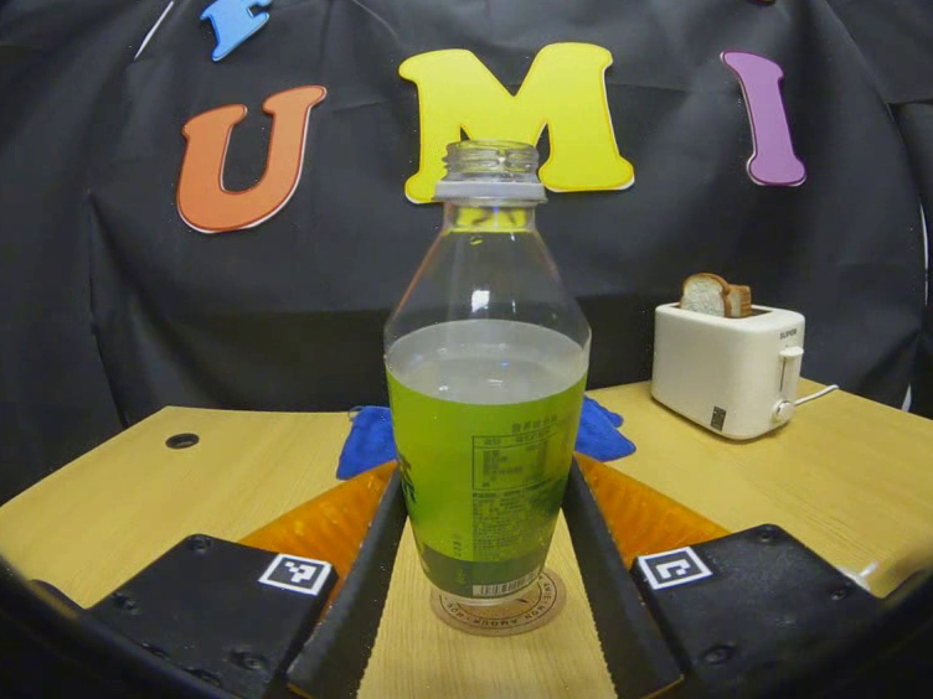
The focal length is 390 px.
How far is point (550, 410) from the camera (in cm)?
9.5
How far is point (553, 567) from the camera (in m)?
0.213
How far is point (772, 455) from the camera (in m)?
0.300
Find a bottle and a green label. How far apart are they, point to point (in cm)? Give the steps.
Bottle: at (486, 327), depth ≈ 9.6 cm
Green label: at (482, 451), depth ≈ 9.3 cm
Difference in the image plane ≈ 3.6 cm
Depth difference = 9.6 - 9.3 = 0.3 cm
Total distance = sqrt(difference in the image plane^2 + depth difference^2) = sqrt(3.6^2 + 0.3^2) = 3.6 cm
